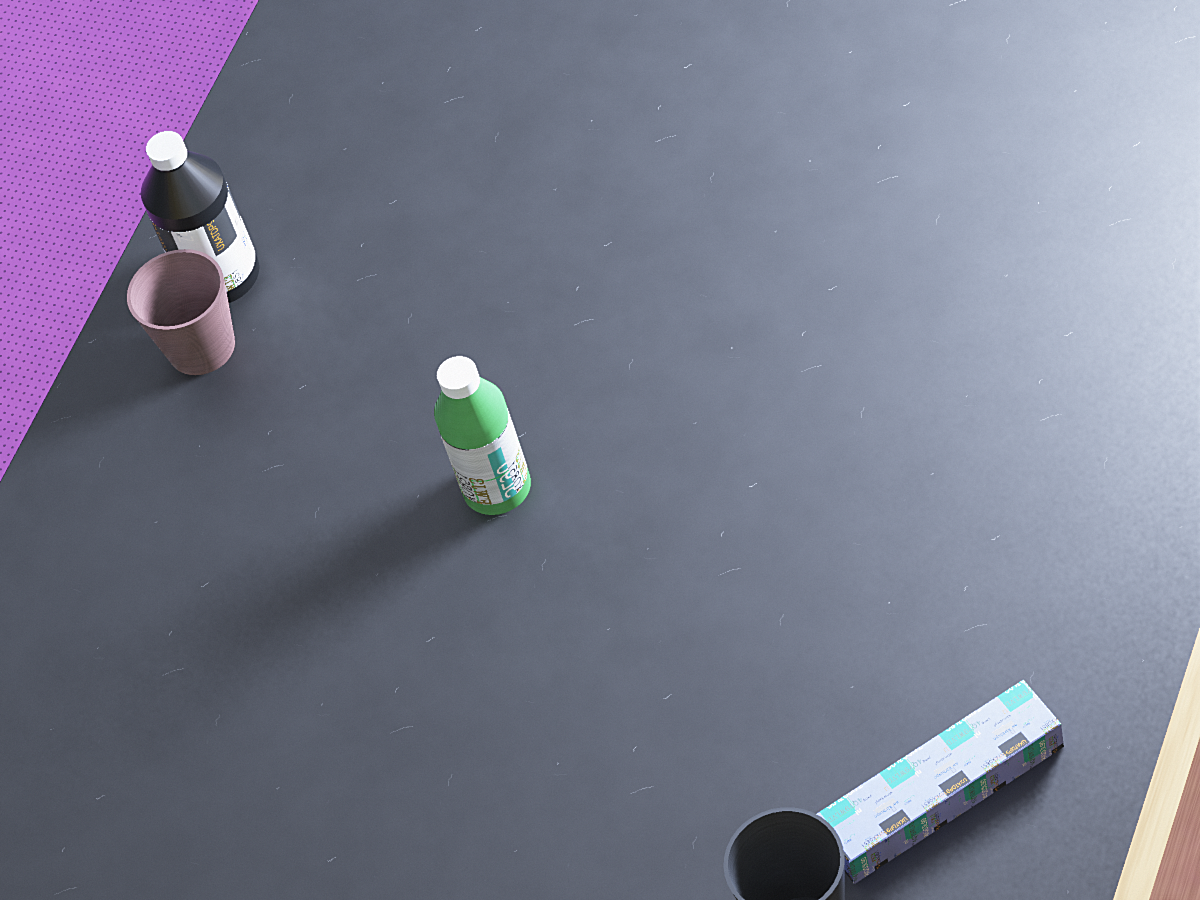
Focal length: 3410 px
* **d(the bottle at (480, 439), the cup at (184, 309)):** 0.36 meters.
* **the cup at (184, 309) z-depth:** 2.82 meters.
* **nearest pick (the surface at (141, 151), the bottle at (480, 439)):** The bottle at (480, 439).
